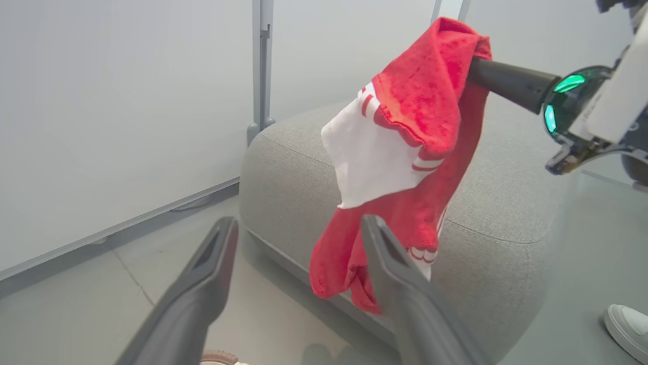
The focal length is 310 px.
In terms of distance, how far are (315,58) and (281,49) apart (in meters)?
0.168

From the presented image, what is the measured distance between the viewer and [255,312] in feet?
2.061

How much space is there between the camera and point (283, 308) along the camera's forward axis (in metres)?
0.644

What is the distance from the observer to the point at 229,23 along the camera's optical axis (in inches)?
29.12

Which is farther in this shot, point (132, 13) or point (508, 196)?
point (132, 13)

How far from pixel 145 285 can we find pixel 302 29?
2.673 feet

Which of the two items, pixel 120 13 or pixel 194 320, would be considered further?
pixel 120 13

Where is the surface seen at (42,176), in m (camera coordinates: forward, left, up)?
(0.541, 0.529, 0.012)

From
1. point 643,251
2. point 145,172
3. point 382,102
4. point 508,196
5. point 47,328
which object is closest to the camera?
point 382,102

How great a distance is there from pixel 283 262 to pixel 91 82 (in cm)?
51.3

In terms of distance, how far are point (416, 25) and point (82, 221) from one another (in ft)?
4.822

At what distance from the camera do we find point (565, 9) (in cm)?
108.8

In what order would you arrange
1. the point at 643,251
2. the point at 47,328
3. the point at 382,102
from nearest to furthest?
1. the point at 382,102
2. the point at 47,328
3. the point at 643,251

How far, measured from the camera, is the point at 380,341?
60.4 centimetres

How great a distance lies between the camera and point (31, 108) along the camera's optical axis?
1.604ft

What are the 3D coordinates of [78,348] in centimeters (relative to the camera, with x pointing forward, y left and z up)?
(51.9, 44.0, -29.8)

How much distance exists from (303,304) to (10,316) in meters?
0.580

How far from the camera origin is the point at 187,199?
84.2cm

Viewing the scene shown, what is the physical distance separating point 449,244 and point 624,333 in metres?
0.583

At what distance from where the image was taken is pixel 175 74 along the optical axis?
679 mm

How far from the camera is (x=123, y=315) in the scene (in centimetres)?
58.7

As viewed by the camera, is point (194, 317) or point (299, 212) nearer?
point (194, 317)

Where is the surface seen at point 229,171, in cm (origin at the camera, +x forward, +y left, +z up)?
(93.0, 28.7, 3.1)
